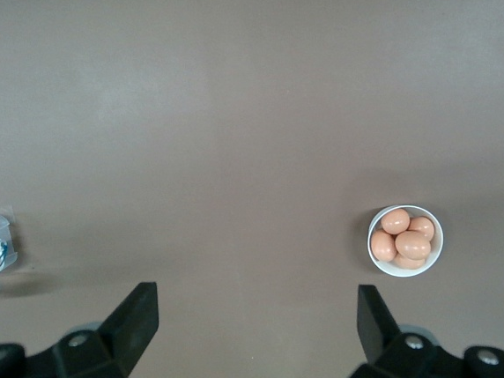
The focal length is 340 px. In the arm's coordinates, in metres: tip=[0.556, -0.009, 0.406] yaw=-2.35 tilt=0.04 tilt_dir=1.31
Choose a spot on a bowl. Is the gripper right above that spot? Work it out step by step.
Bowl: pixel (389, 268)
Spot straight below the gripper: (282, 171)
Gap right in the picture ≈ 0.170 m
Gap up in the picture ≈ -0.151 m
Picture right, in the arm's axes = (cos(yaw), sin(yaw)) = (cos(-2.35), sin(-2.35)) = (-0.703, -0.711)
Picture up, in the arm's axes = (-sin(yaw), cos(yaw)) = (0.711, -0.703)
Move = gap right · picture right + gap up · picture up = 0.170 · (-0.703, -0.711) + (-0.151) · (0.711, -0.703) = (-0.227, -0.015) m
Goal = tip + move = (0.556, -0.009) + (-0.227, -0.015) = (0.329, -0.024) m
Distance to move = √((-0.227)² + (-0.015)²) = 0.227 m
Lined up (within 0.02 m)? 0.227 ≥ 0.02, so no
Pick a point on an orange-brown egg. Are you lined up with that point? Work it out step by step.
Orange-brown egg: pixel (396, 221)
Spot straight below the gripper: (282, 171)
Gap right in the picture ≈ 0.176 m
Gap up in the picture ≈ -0.073 m
Picture right, in the arm's axes = (cos(yaw), sin(yaw)) = (cos(-2.35), sin(-2.35)) = (-0.703, -0.711)
Picture up, in the arm's axes = (-sin(yaw), cos(yaw)) = (0.711, -0.703)
Move = gap right · picture right + gap up · picture up = 0.176 · (-0.703, -0.711) + (-0.073) · (0.711, -0.703) = (-0.176, -0.074) m
Goal = tip + move = (0.556, -0.009) + (-0.176, -0.074) = (0.380, -0.083) m
Distance to move = √((-0.176)² + (-0.074)²) = 0.191 m
Lined up (within 0.02 m)? 0.191 ≥ 0.02, so no
